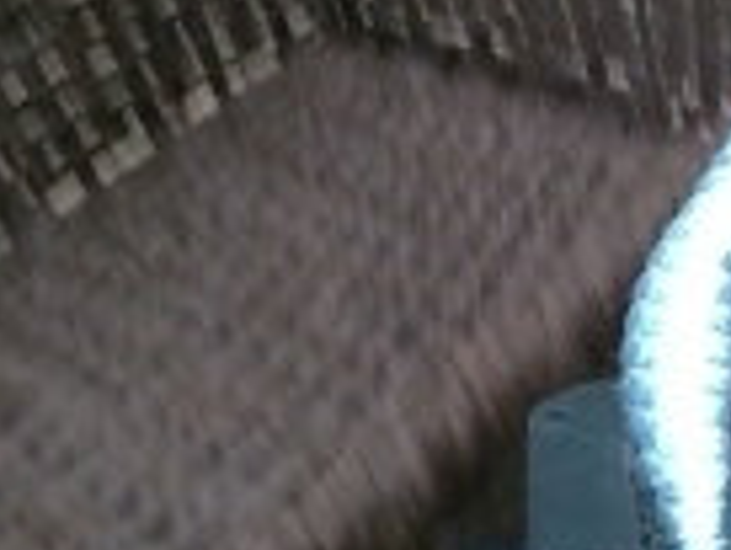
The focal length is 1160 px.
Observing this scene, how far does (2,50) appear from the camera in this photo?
258 mm

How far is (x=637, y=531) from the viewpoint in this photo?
78 mm

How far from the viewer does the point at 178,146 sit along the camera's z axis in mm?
293

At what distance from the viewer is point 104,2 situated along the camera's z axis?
268 mm

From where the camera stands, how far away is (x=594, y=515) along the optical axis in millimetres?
81

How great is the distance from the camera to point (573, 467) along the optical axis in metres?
0.087

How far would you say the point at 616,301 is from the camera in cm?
10.9

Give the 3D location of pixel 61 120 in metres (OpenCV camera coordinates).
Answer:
(-0.064, -0.033, 0.273)

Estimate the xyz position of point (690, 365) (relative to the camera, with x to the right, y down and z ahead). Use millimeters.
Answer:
(28, 8, 95)

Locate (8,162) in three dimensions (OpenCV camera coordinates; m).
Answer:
(-0.075, -0.023, 0.268)

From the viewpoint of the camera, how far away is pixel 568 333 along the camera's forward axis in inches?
4.15

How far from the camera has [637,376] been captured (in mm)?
98
